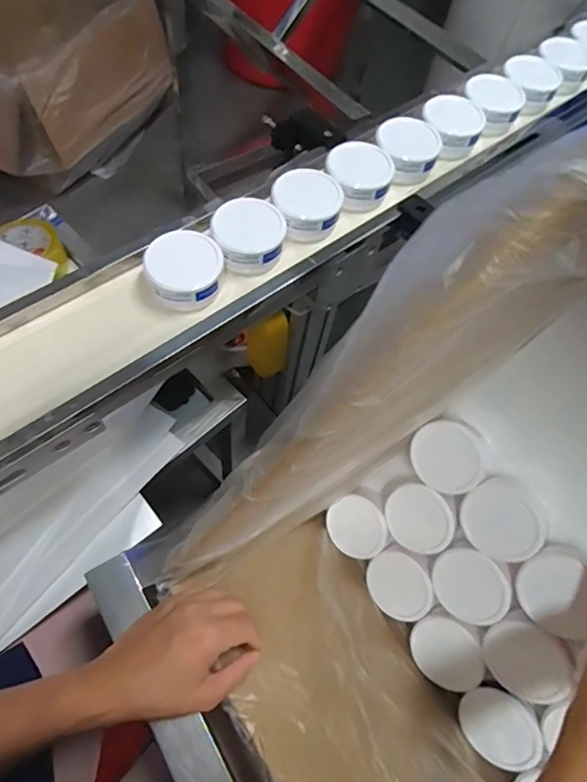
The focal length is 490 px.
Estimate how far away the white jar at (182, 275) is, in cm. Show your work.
Edges: (142, 269), (224, 269)
True span ~ 8.1 cm
Span in pixels = 224 - 142 = 82 px
Depth = focal length * true span / span in pixels = 490 * 8.1 / 82 = 48.4 cm
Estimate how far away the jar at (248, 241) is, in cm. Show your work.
Edges: (248, 197), (248, 275)
True span ~ 8.1 cm
Span in pixels = 275 - 197 = 78 px
Depth = focal length * true span / span in pixels = 490 * 8.1 / 78 = 50.9 cm
